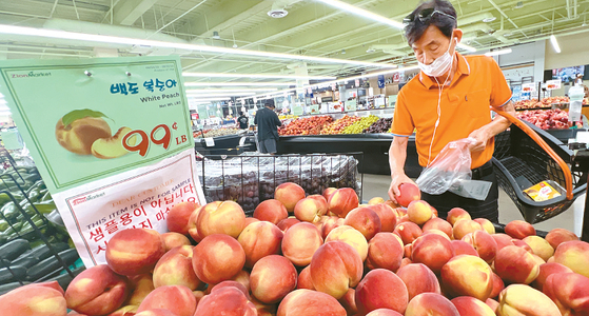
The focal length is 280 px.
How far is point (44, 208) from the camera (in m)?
1.077
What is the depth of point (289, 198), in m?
1.070
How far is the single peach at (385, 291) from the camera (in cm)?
56.5
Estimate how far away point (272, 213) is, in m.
0.963
